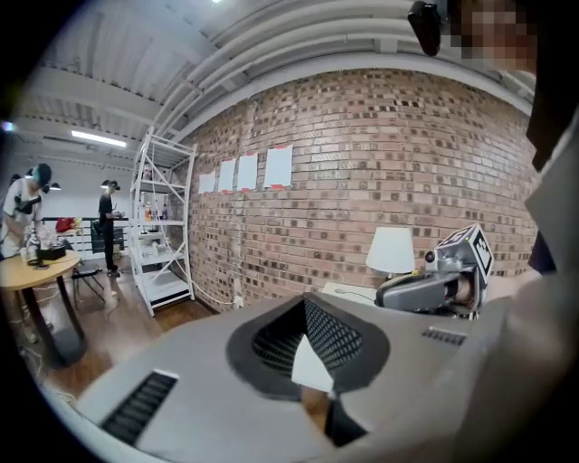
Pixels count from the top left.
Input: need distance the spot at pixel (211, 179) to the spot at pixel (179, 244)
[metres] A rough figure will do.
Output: ~1.07 meters
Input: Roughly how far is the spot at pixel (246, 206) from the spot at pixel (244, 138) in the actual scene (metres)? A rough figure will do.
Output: ~0.62 meters
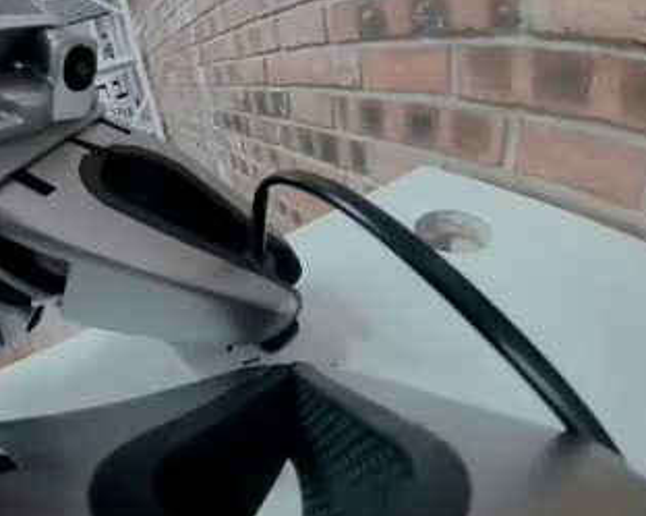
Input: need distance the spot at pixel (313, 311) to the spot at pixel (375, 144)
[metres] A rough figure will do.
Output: ~0.27 meters
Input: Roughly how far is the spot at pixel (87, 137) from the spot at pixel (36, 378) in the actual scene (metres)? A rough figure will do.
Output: ~0.17 meters
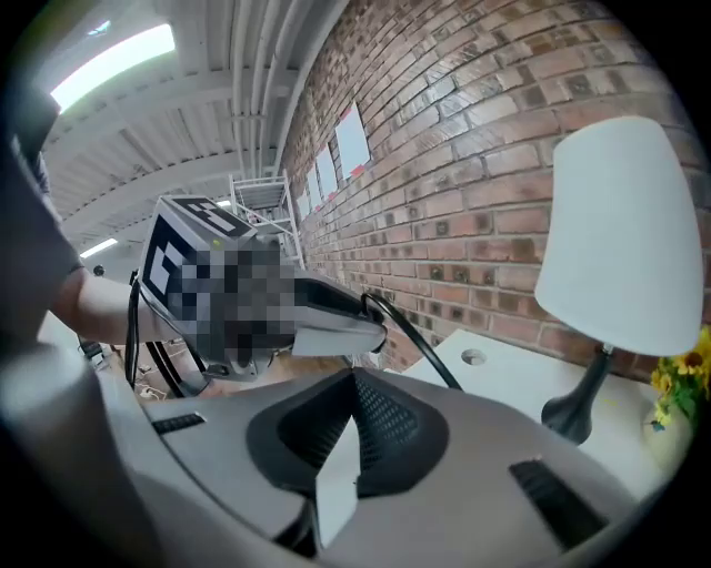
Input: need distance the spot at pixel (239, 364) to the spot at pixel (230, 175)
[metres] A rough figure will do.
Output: ~2.00 meters
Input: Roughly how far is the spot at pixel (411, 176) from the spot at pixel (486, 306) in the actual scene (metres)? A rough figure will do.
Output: ~0.41 meters
